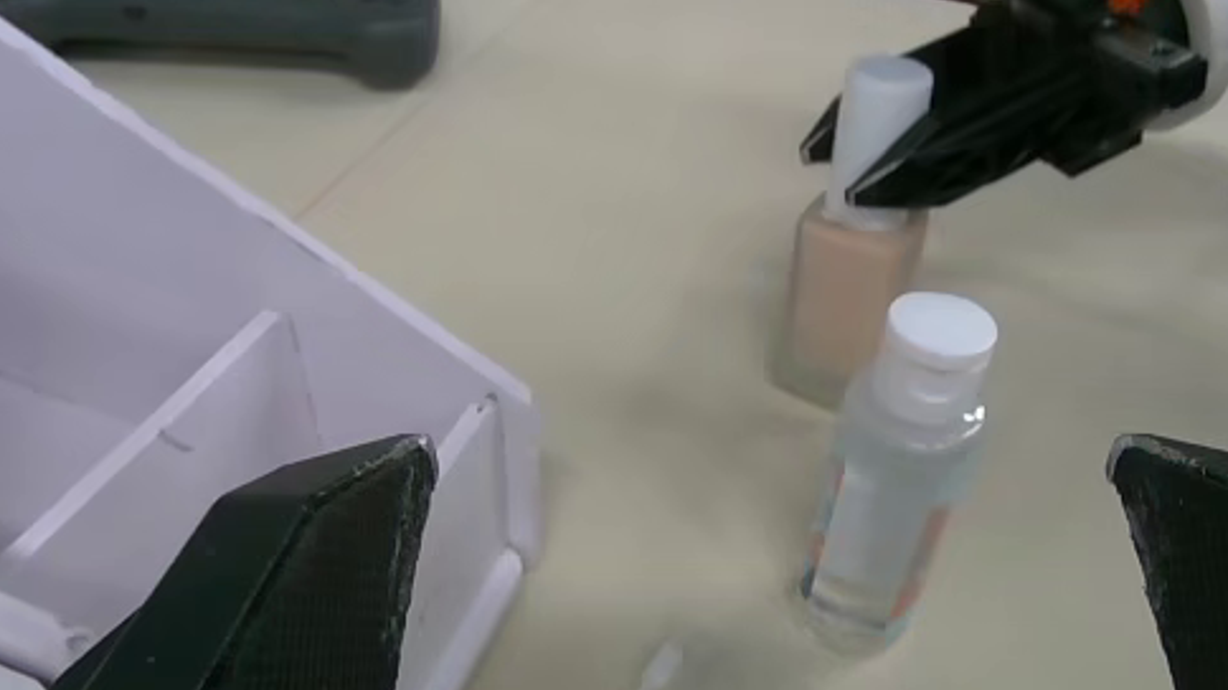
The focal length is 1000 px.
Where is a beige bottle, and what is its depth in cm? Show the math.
Pixel: (853, 265)
Opposite edges: (811, 399), (912, 61)
Apparent span = √((912 - 811)² + (399 - 61)²) = 353 px
Real span ≈ 11.2 cm
Distance from the camera = focal length · real span / apparent span = 1000 · 11.2 / 353 = 31.7 cm
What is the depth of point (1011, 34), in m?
0.29
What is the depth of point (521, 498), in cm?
25.4
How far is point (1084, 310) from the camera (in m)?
0.38
